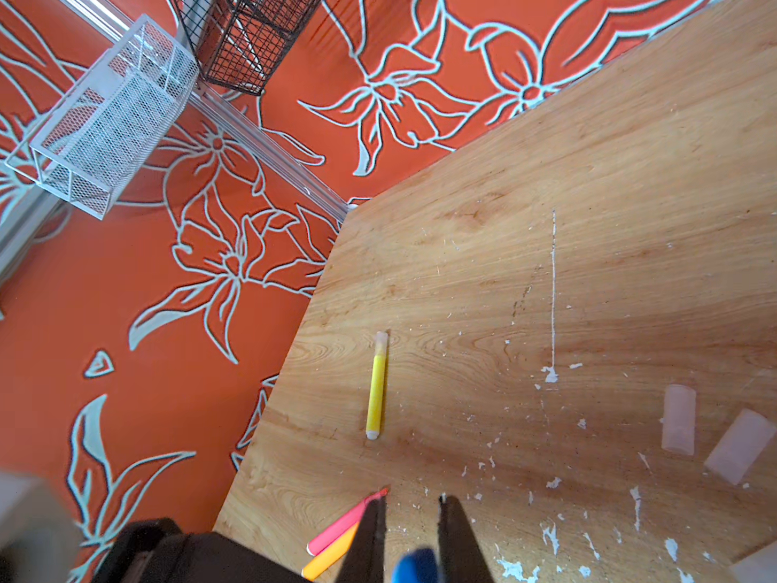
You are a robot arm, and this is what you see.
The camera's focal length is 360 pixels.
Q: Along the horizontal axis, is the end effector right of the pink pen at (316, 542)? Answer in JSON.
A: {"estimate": true}
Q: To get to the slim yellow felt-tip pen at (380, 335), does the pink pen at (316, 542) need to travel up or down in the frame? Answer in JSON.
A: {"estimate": "up"}
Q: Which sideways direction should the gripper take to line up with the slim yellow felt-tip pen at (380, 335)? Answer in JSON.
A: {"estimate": "left"}
